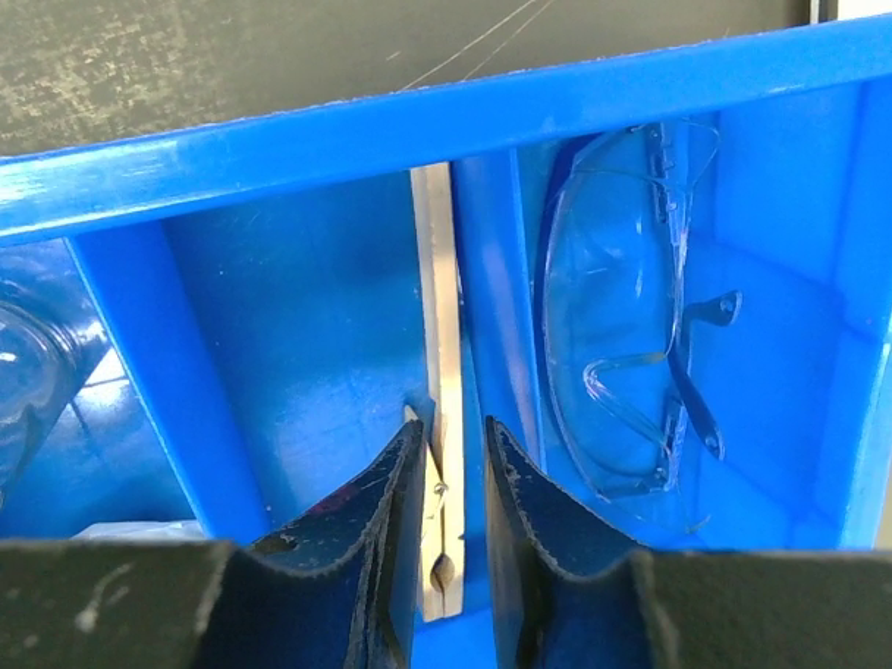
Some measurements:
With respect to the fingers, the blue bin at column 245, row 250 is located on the left.
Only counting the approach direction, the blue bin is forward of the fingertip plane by 0.046 metres.
